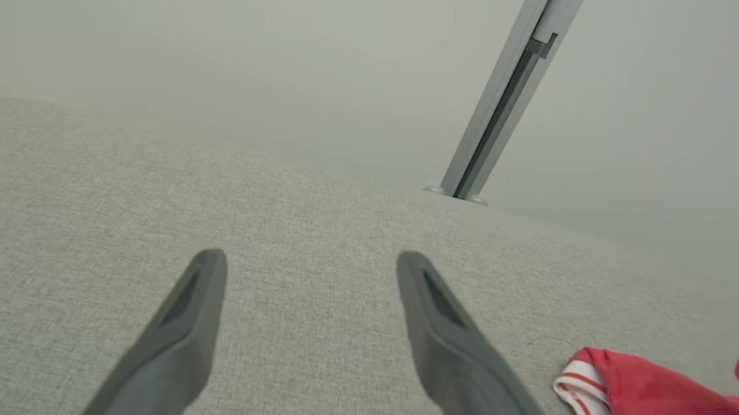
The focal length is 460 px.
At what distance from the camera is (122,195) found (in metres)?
0.29

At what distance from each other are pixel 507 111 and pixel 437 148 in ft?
0.38

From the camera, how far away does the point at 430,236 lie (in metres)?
0.36

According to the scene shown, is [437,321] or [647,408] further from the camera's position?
[647,408]

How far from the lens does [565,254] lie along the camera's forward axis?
1.341 ft

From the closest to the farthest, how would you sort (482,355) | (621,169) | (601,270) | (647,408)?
(482,355) < (647,408) < (601,270) < (621,169)

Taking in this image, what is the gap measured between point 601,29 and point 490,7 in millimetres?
159

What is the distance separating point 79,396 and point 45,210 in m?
0.14

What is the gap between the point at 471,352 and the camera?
0.249 feet

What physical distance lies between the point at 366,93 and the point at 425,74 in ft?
0.29

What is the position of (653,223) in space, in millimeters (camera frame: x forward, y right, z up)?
(824, 487, -29)

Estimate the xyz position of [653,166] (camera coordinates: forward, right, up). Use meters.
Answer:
(0.769, 0.452, 0.064)

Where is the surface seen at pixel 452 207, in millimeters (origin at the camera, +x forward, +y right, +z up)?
(434, 76, -1)

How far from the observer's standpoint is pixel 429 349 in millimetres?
80

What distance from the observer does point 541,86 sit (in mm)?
702

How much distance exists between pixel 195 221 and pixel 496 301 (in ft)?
0.67

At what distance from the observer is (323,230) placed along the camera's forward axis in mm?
324

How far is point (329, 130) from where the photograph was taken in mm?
714

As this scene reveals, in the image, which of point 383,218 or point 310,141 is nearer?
point 383,218

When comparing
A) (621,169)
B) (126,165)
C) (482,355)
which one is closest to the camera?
(482,355)

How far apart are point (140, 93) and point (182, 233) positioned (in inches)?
19.43

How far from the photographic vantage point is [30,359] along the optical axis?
174 mm
